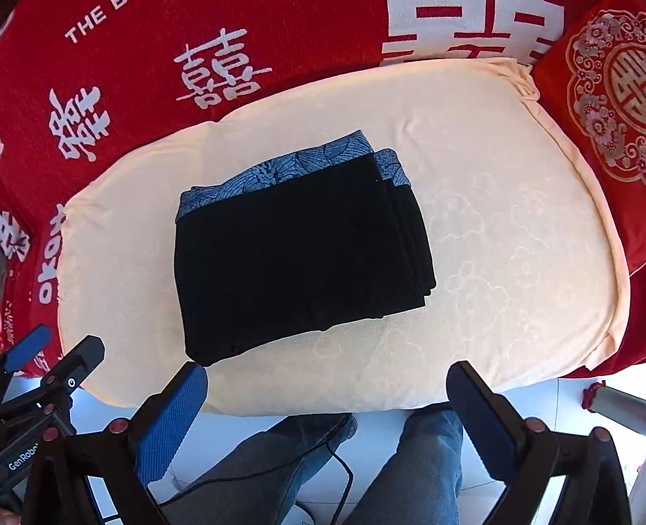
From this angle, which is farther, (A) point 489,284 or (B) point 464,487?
(B) point 464,487

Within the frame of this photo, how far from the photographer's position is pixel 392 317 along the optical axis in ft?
1.056

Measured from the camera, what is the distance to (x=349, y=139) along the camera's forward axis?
0.286 meters

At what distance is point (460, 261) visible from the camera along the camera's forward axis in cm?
30.9

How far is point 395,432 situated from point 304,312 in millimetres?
688

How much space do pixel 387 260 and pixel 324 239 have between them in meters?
0.065

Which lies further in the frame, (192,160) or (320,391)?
(192,160)

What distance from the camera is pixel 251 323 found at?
0.288 m

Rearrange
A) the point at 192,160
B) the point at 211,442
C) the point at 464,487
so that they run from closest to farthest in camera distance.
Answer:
the point at 192,160 < the point at 464,487 < the point at 211,442

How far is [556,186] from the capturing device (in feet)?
0.963

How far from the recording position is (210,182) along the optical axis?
17.50 inches

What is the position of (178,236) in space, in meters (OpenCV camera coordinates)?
(-0.183, -0.035, 0.327)

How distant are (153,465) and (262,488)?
1.258ft

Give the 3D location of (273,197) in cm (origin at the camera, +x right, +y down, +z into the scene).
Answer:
(-5.5, -7.2, 30.6)

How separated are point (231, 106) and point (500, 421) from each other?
0.565 m

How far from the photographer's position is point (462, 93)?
14.11 inches

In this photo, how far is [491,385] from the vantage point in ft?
1.008

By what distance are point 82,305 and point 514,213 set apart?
0.810 metres

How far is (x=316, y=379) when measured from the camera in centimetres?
34.1

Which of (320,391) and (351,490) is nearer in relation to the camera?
(320,391)

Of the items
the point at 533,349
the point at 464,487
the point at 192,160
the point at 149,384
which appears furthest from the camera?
the point at 464,487

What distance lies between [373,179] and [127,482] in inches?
11.49

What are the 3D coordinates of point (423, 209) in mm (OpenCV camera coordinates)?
(124, -67, 332)
